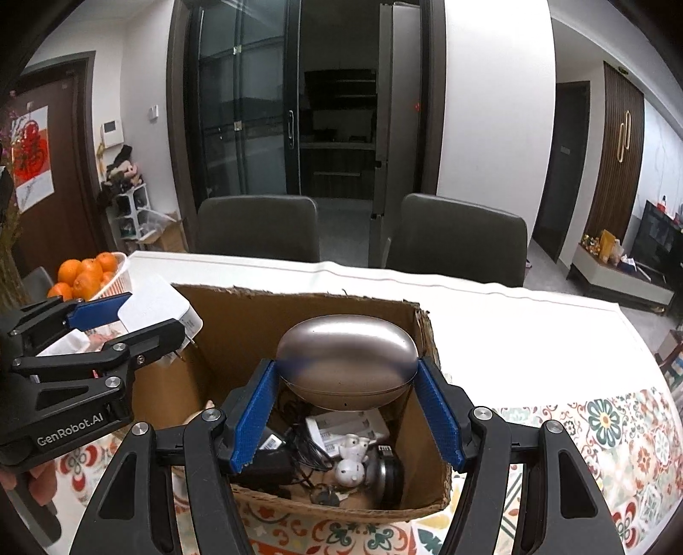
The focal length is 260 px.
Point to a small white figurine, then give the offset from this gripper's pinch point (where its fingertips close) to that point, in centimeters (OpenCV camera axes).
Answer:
(352, 463), offset (0.5, 11.1, 6.6)

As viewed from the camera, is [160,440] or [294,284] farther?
[294,284]

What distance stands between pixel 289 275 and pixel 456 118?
3.449 ft

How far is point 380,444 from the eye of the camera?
22.7 cm

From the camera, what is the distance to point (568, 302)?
435 millimetres

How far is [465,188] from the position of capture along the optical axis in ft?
3.621

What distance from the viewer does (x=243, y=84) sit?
3.353ft

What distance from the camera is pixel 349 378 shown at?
101 millimetres

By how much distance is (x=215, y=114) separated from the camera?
1.134 meters

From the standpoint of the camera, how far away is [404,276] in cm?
50.3

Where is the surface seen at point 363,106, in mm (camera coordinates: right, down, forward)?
(215, -2179, 2500)

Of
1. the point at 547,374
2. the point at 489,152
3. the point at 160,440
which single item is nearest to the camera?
the point at 160,440

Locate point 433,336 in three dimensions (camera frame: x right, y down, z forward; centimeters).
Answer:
(5.9, 2.8, 16.8)

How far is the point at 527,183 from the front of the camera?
999mm

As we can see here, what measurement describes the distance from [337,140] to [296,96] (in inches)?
75.81

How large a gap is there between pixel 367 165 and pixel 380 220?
165.0 centimetres

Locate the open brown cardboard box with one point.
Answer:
(299, 317)

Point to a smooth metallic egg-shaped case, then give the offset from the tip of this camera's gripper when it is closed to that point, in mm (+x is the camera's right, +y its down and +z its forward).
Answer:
(347, 361), offset (0, -10, -29)

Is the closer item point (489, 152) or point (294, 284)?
point (294, 284)

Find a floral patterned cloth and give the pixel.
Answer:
(598, 431)

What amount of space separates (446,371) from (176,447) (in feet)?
1.064
